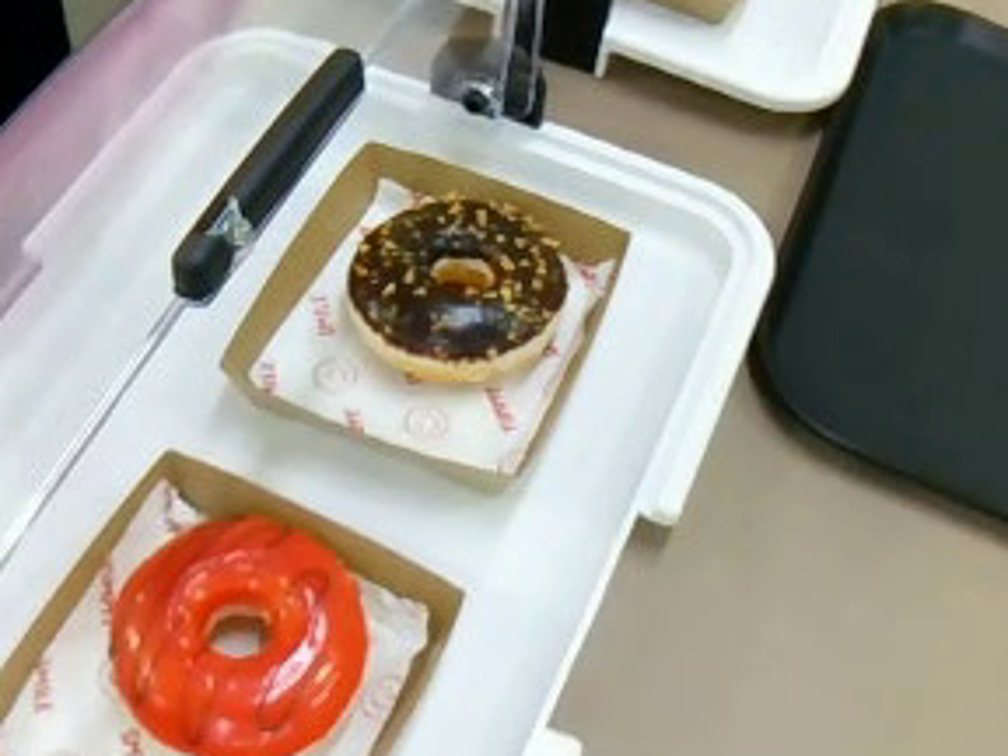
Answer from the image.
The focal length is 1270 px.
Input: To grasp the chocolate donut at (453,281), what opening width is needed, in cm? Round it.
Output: About 9 centimetres
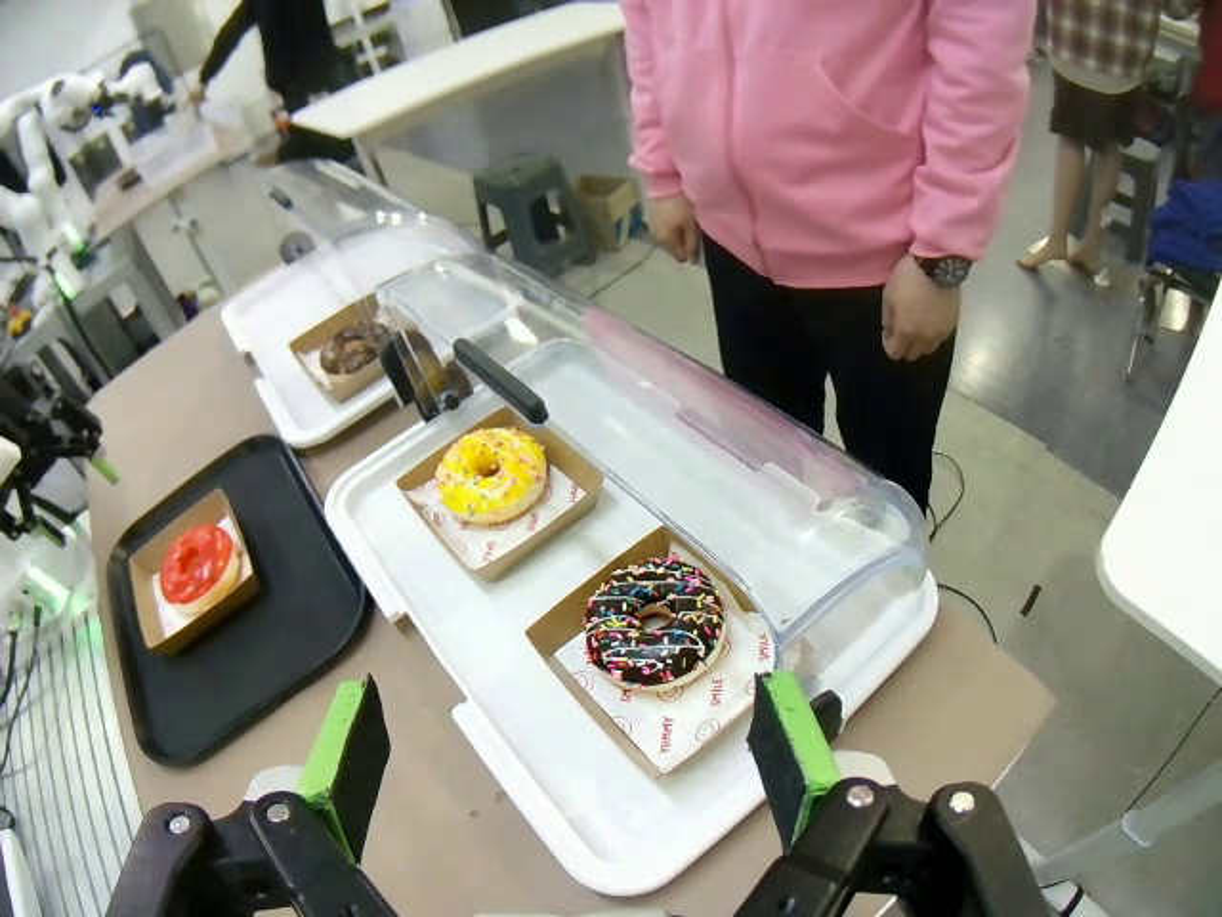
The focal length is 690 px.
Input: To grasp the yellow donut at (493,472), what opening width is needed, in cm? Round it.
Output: About 10 centimetres
